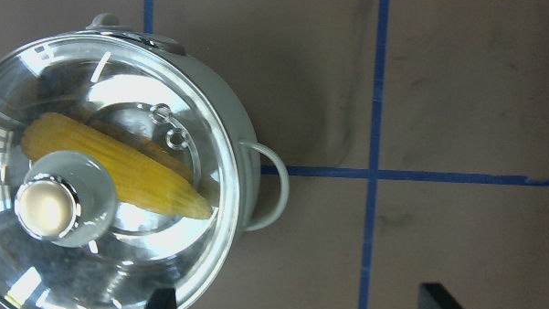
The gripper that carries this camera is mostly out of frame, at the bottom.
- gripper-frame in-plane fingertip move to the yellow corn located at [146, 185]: left 0.11 m, up 0.00 m
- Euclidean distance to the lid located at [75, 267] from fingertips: 0.28 m
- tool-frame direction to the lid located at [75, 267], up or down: down
